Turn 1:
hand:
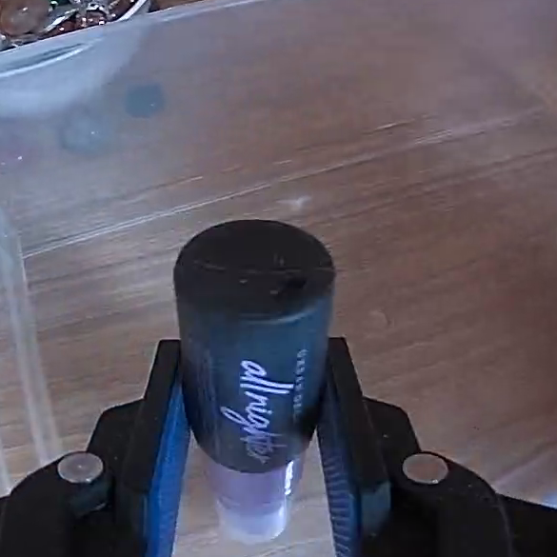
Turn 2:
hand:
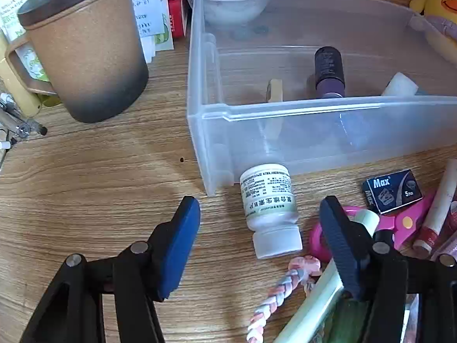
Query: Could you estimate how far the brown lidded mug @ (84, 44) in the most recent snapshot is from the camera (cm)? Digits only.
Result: 11.3
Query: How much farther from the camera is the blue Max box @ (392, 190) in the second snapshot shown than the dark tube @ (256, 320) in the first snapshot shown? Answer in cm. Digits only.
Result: 6.7
